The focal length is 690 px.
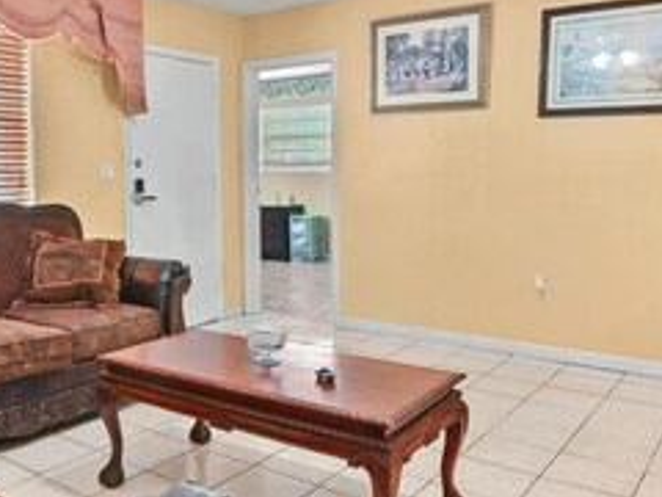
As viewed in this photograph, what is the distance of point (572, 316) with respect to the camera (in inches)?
168

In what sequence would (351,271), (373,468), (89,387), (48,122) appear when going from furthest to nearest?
(351,271) > (48,122) > (89,387) > (373,468)

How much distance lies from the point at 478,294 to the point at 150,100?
2.41m

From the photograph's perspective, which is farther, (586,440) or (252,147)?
(252,147)

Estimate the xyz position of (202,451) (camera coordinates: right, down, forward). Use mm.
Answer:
(-550, 812, 2789)

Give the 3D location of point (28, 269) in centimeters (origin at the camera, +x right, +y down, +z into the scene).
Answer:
(-155, 10, 328)

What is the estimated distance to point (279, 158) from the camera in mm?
8503

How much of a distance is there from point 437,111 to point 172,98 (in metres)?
1.74

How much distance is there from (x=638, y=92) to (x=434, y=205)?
50.3 inches

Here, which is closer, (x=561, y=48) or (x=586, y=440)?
(x=586, y=440)

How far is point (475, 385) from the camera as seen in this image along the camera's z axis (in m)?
3.83

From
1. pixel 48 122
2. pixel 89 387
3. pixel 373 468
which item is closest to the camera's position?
pixel 373 468

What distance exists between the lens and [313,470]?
106 inches

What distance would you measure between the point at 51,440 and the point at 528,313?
2.82m

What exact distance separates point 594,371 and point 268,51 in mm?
2964

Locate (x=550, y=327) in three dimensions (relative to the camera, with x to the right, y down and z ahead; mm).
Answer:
(1187, 431, 4324)

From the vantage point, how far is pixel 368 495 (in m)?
2.54

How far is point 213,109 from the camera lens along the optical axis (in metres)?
4.88

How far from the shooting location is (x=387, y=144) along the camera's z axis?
4.73m

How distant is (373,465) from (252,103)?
372 centimetres

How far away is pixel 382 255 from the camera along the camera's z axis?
15.8 ft

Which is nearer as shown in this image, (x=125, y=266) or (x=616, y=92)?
(x=125, y=266)

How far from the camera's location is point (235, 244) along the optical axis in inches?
204
